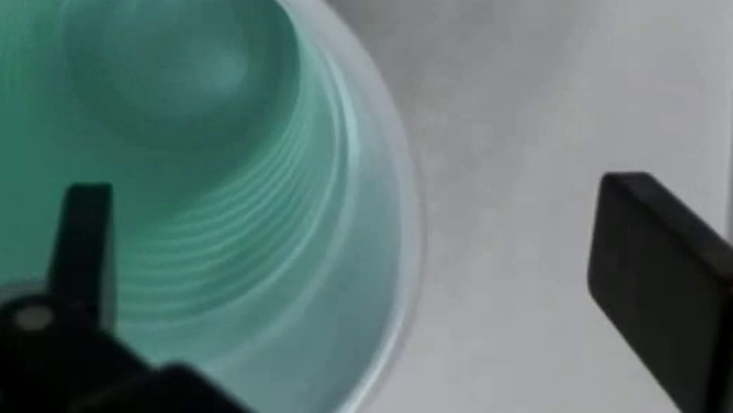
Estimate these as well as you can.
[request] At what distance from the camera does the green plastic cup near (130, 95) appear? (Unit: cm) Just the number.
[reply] 24.6
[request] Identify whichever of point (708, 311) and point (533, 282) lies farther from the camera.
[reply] point (533, 282)
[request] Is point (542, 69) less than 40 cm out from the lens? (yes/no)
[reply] Yes
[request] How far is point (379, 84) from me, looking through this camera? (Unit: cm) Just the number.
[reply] 13.0
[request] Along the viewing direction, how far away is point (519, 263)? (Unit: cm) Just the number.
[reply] 27.5
